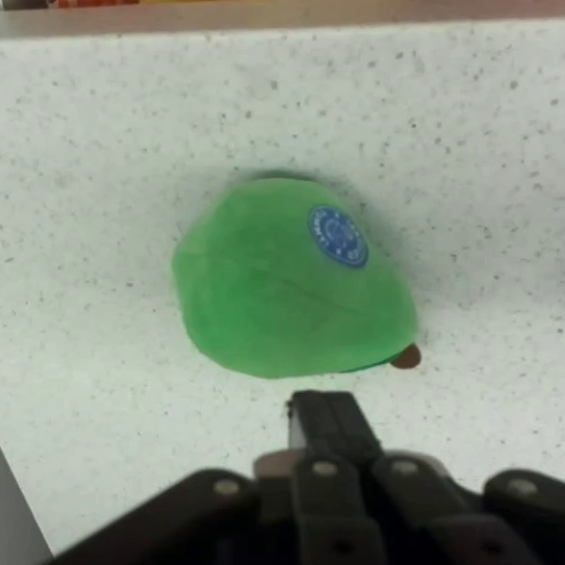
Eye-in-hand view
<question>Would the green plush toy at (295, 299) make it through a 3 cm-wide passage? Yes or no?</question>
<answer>no</answer>
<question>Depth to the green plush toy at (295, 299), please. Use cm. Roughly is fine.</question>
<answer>approx. 21 cm</answer>
